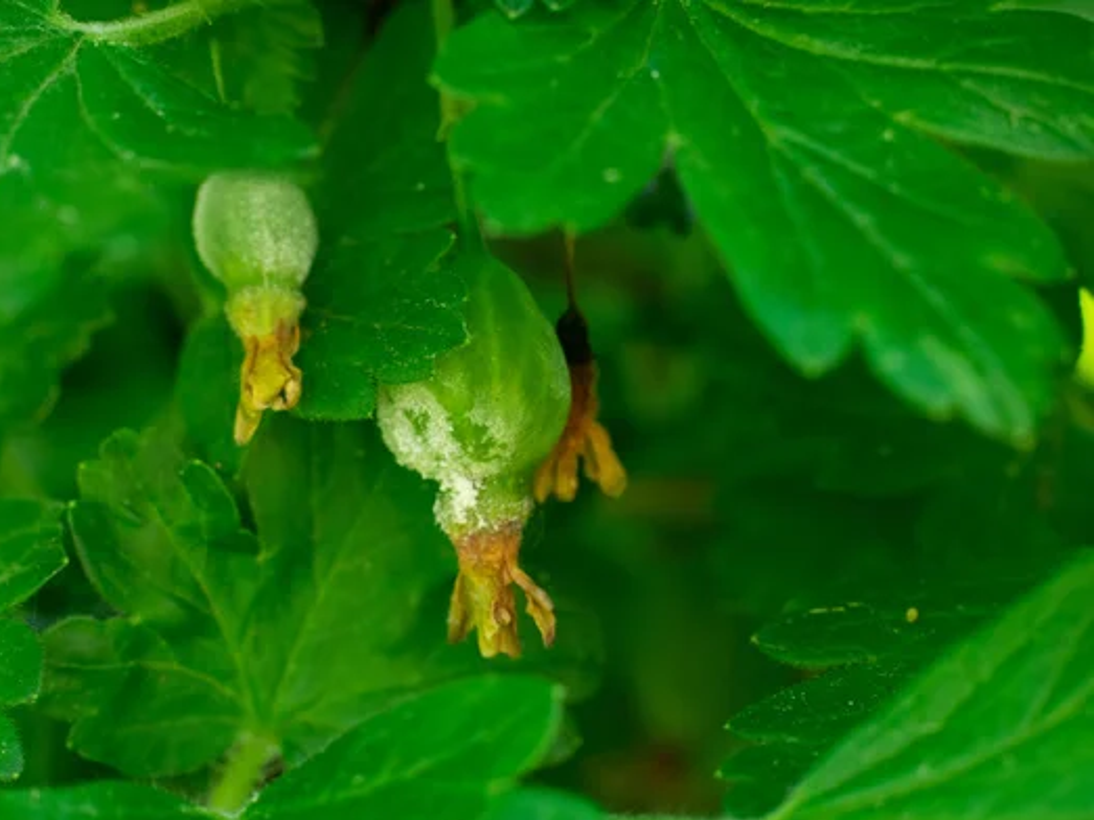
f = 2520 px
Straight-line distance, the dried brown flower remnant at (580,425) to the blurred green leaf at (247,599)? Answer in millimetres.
About 20 millimetres.
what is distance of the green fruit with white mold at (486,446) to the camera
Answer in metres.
About 0.122 metres.
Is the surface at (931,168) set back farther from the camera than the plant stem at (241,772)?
No.
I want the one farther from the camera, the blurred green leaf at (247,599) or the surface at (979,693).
The blurred green leaf at (247,599).
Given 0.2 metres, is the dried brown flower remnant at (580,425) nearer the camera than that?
Yes.
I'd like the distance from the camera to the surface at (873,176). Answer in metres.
About 0.112 metres.
